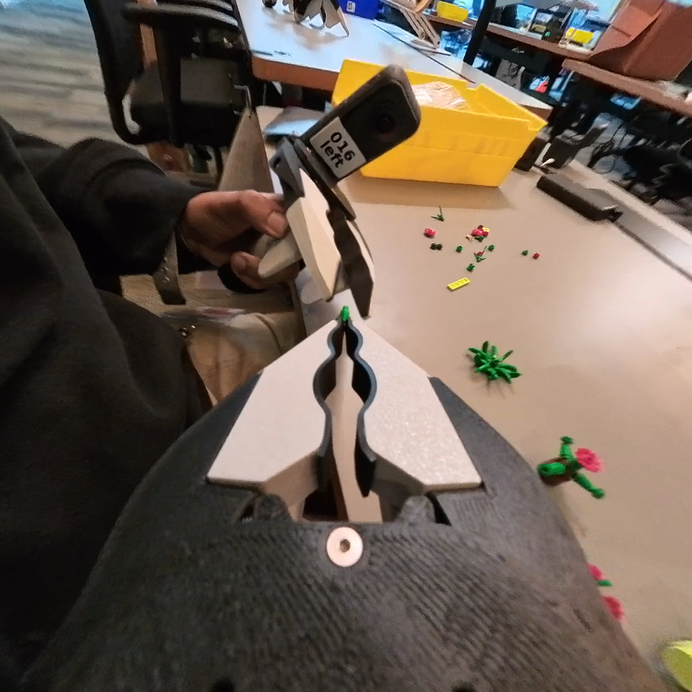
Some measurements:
Query: please estimate depth for the yellow plate located at (458, 284)
Measure in centimetres.
Result: That's 32.8 cm.
Query: In terms of distance to the camera, which is greater: the yellow bin located at (449, 142) or pixel (679, 401)?
Result: The more distant is the yellow bin located at (449, 142).
Query: What is the distance between the camera and pixel (29, 86), in centimetres?
Result: The depth is 204.4 cm.
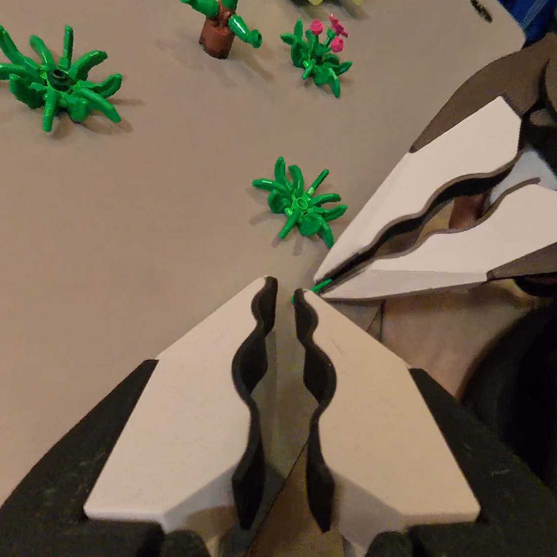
Query: please estimate depth for the bright green leafy rosette located at (300, 203)
Measure in centimetres.
Result: That's 19.7 cm.
Query: In terms of distance to the camera, which is greater: pixel (62, 49) or pixel (319, 439)?
Result: The more distant is pixel (62, 49).
Query: What is the distance between the camera and pixel (58, 258), in centimetres?
Result: The depth is 13.8 cm.
